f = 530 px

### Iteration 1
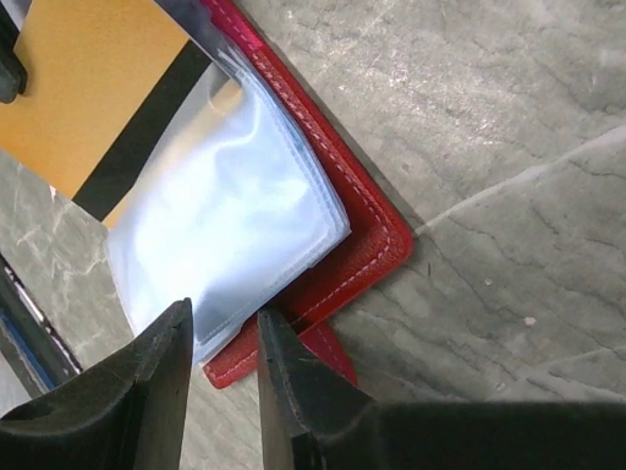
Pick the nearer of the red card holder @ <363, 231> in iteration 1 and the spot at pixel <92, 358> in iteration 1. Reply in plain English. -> Between the red card holder @ <363, 231> in iteration 1 and the spot at pixel <92, 358> in iteration 1, the one more in the foreground is the red card holder @ <363, 231> in iteration 1.

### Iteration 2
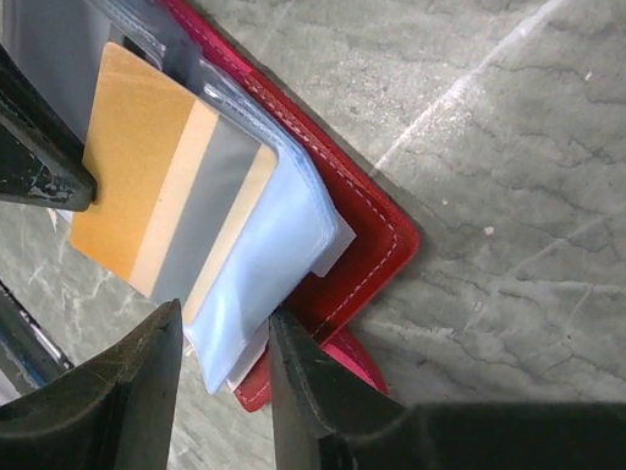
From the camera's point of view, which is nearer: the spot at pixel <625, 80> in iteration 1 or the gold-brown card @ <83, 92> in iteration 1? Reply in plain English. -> Between the spot at pixel <625, 80> in iteration 1 and the gold-brown card @ <83, 92> in iteration 1, the one more in the foreground is the spot at pixel <625, 80> in iteration 1.
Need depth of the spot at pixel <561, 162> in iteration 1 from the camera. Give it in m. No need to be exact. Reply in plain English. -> The spot at pixel <561, 162> in iteration 1 has a depth from the camera of 0.09 metres.
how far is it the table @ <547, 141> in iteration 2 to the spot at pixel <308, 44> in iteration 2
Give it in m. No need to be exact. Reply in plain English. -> Taking depth into account, the table @ <547, 141> in iteration 2 and the spot at pixel <308, 44> in iteration 2 are 0.05 metres apart.
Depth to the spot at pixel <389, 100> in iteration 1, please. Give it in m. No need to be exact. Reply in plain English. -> The spot at pixel <389, 100> in iteration 1 is at a depth of 0.11 metres.
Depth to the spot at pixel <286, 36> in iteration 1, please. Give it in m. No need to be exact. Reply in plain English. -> The depth at the spot at pixel <286, 36> in iteration 1 is 0.12 metres.
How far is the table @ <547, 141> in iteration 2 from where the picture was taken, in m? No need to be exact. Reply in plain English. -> The estimated depth of the table @ <547, 141> in iteration 2 from the camera is 0.10 metres.
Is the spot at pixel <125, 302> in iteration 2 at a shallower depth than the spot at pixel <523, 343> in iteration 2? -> Nope
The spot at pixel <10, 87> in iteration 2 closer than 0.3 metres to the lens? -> Yep
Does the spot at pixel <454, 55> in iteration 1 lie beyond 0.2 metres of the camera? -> Nope
